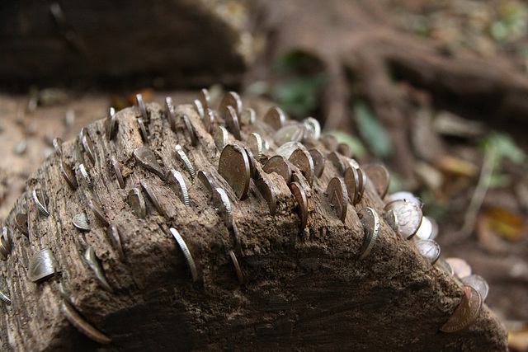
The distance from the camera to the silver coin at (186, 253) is 282 mm.
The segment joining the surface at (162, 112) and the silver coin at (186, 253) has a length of 99 mm.
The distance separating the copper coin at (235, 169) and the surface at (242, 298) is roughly 56 mm.
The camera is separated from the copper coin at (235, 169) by 299 mm.
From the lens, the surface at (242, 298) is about 306 mm away.
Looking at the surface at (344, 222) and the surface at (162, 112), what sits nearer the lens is the surface at (344, 222).
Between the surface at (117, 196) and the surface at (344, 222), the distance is 99 mm.
